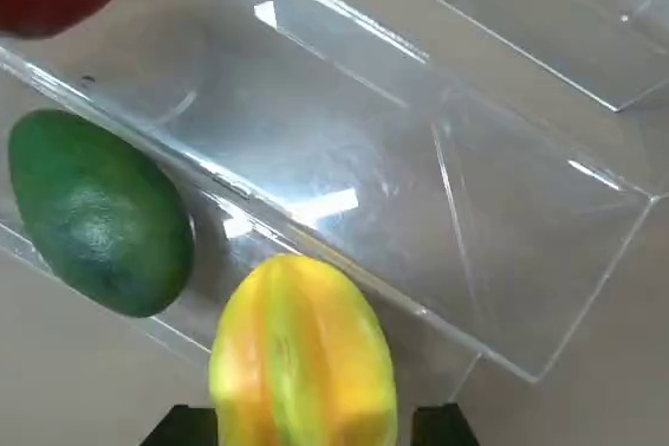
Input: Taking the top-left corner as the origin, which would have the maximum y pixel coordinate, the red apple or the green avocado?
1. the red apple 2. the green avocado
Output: 2.
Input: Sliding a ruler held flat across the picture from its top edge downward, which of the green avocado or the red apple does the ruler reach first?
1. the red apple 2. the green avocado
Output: 1.
